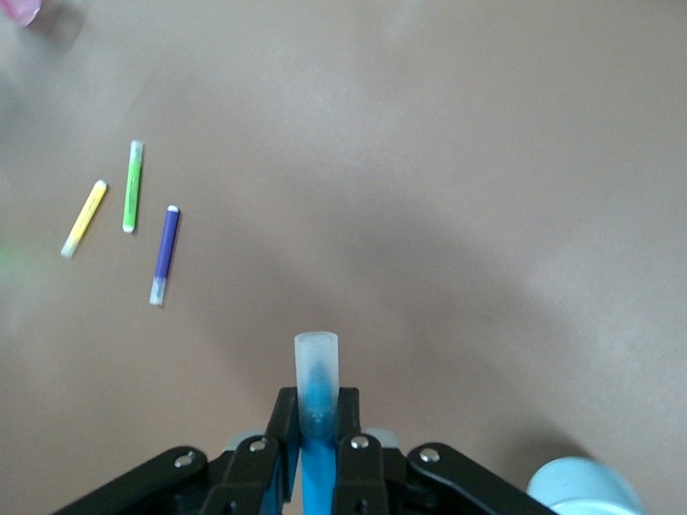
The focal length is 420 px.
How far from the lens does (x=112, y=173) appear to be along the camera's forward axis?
0.627 meters

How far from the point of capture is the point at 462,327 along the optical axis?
39.0 centimetres

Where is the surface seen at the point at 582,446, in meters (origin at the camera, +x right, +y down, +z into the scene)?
(0.194, 0.155, 0.339)

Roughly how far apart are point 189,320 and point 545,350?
41.1 centimetres

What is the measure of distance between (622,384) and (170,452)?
1.160ft

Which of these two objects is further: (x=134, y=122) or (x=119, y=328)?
(x=134, y=122)

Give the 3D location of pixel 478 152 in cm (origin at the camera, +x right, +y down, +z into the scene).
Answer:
(12.8, -10.3, 40.3)

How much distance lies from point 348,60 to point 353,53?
0.033ft

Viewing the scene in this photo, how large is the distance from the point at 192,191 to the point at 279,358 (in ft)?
0.840

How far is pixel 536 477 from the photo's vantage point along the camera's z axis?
33.8cm

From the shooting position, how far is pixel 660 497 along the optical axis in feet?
1.030

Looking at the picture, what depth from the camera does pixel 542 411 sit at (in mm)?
354

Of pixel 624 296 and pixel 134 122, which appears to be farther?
pixel 134 122

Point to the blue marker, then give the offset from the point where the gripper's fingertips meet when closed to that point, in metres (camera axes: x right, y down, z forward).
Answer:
(318, 414), offset (0.001, -0.004, -0.014)

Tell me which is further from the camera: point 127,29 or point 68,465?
point 127,29

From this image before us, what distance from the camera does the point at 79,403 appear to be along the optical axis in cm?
60.0

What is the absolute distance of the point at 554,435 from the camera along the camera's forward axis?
1.142 ft

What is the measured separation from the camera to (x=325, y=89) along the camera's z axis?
0.485m
